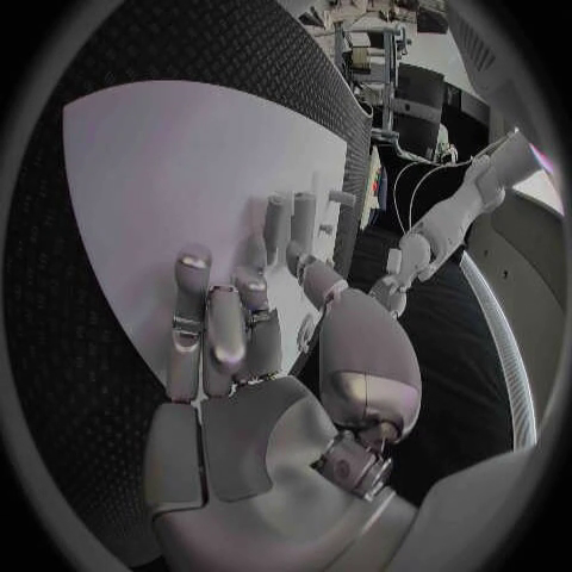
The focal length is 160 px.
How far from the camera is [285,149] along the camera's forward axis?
0.131m

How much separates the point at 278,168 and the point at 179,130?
0.091m

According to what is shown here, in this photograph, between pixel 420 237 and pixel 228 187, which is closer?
pixel 228 187

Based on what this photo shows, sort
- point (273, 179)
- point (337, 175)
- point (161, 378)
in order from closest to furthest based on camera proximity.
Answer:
point (161, 378) < point (273, 179) < point (337, 175)

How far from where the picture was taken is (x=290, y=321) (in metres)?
0.261

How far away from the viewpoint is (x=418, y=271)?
11.63 inches

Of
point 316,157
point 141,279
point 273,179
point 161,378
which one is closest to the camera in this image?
point 141,279

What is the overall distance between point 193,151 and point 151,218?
0.125ft

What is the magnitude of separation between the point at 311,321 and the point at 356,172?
36.2 centimetres

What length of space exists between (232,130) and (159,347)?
0.126m

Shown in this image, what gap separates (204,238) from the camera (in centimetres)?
9.6

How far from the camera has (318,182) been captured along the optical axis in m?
0.203

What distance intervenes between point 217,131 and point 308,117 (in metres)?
0.130

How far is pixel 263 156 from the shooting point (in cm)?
11.4

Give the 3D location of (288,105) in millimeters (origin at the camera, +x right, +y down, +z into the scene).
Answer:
(7, -140, 118)

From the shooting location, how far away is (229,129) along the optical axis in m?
0.083

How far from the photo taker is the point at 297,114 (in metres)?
0.127

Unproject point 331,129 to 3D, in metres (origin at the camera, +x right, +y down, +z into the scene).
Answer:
(0.080, -0.198, 0.201)

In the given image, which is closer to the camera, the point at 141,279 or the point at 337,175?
the point at 141,279

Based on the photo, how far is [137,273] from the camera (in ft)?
0.213

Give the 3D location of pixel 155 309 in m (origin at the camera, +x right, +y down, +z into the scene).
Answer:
(-0.076, 0.012, 0.079)

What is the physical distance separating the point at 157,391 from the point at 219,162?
0.143 meters

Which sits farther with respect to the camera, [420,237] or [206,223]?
[420,237]
